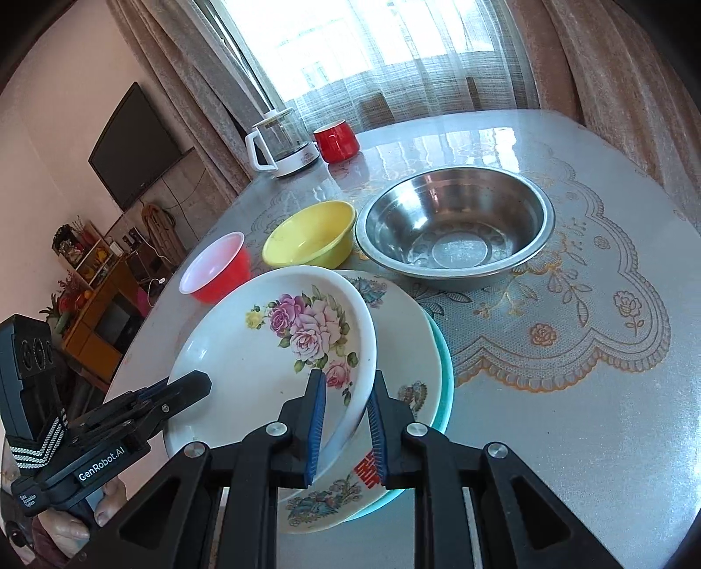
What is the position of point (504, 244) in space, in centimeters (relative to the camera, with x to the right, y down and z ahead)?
(15.3, -5.9, 22.1)

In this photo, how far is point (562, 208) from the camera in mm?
219

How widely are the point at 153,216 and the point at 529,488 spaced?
84.62 inches

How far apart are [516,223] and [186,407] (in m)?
0.306

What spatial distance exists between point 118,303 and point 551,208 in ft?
11.069

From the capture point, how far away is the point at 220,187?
47.61 inches

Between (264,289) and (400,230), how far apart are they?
14.7 centimetres

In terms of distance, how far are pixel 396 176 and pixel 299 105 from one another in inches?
31.71

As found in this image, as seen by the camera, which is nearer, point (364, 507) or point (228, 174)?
point (364, 507)

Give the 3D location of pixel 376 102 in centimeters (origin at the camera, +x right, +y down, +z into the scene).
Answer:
(12.5, -79.0, 82.3)

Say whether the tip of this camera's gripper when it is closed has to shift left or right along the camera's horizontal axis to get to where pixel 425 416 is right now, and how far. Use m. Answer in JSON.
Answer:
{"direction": "right", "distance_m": 0.040}

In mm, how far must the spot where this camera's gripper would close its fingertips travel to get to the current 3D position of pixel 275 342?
74

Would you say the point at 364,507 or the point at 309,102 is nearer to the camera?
the point at 364,507

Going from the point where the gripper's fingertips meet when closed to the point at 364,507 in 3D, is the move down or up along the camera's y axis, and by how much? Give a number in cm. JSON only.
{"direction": "down", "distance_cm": 5.9}

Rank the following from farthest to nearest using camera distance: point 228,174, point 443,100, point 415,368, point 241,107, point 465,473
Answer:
point 228,174, point 241,107, point 443,100, point 415,368, point 465,473

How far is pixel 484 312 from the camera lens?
0.624 feet

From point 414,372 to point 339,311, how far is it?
0.055 meters

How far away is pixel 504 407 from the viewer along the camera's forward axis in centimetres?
14.1

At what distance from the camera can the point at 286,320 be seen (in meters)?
0.184

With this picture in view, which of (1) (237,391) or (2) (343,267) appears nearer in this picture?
(1) (237,391)

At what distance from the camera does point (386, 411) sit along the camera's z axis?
0.296 feet

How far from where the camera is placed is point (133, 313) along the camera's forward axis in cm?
232.1

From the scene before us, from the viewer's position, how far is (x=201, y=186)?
1316 millimetres

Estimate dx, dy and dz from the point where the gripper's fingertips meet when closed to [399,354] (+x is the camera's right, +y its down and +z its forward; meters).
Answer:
(0.032, -0.007, 0.028)

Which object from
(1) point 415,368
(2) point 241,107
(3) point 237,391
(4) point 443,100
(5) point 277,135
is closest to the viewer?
(1) point 415,368

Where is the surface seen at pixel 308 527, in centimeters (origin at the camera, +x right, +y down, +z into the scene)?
(-1.8, 11.2, 10.1)

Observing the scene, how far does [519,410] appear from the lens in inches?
5.27
